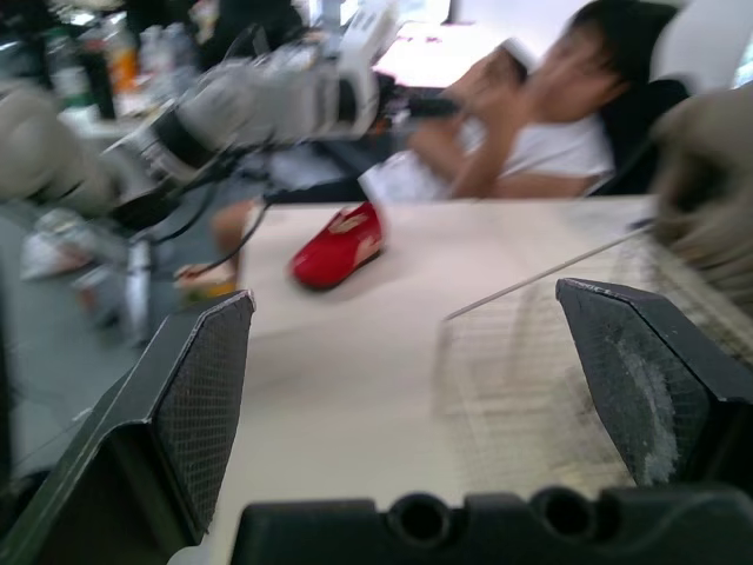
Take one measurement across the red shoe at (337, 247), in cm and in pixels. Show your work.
Physical span ≈ 6.7 cm
Endpoints: (325, 229), (354, 271)
Apparent span = √((354 − 325)² + (271 − 229)²) = 51 px
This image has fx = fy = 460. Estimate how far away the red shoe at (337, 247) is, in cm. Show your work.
Distance = focal length × physical span ÷ apparent span = 460 × 6.7 ÷ 51 = 60.4 cm
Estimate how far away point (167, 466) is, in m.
0.06
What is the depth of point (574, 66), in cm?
99.7
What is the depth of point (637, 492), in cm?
4.9
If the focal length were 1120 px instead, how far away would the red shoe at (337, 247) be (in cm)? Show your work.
Distance = focal length × physical span ÷ apparent span = 1120 × 6.7 ÷ 51 = 147.1 cm
